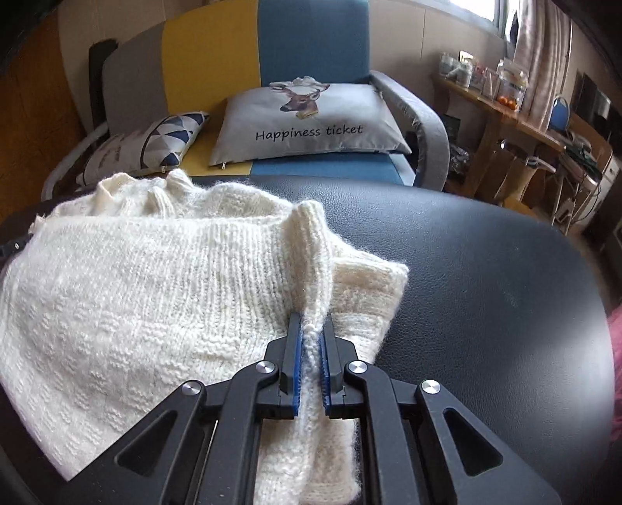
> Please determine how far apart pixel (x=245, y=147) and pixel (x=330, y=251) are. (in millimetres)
558mm
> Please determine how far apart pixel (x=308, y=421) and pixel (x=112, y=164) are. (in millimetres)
860mm
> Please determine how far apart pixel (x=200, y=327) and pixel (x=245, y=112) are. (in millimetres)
650mm
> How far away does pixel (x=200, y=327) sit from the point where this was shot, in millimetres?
115mm
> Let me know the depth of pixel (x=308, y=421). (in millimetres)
85mm
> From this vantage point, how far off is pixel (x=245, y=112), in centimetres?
56.7cm
